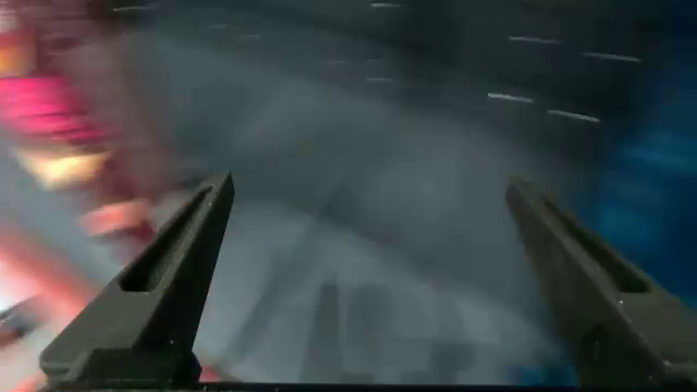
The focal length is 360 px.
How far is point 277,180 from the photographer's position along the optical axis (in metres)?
0.317

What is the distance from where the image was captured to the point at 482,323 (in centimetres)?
23.1

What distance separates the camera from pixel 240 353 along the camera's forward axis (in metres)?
0.214

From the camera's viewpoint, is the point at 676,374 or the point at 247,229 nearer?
the point at 676,374

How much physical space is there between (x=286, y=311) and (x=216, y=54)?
0.354m

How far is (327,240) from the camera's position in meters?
0.274

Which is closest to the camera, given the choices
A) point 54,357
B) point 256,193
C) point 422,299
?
point 54,357

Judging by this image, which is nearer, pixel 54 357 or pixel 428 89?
pixel 54 357

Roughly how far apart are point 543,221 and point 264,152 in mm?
283

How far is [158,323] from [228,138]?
30.7 centimetres

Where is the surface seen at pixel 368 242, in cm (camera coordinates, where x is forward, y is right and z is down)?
(27.3, 1.6, 3.6)

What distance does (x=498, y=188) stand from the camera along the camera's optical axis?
12.45 inches

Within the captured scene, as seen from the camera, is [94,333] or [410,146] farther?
[410,146]

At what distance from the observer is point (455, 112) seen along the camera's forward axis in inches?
14.53

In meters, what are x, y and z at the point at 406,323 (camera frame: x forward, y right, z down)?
(0.229, 0.038, 0.083)

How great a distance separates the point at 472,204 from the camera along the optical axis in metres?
0.303

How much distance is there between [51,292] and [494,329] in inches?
11.98

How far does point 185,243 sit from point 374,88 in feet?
1.093

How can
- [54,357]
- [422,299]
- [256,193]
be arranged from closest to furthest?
1. [54,357]
2. [422,299]
3. [256,193]

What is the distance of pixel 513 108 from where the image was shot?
0.365 m

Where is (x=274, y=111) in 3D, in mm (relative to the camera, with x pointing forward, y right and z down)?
(385, -78, -90)

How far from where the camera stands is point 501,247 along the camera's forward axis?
0.898 ft

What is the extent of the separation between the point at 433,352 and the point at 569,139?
0.826 feet
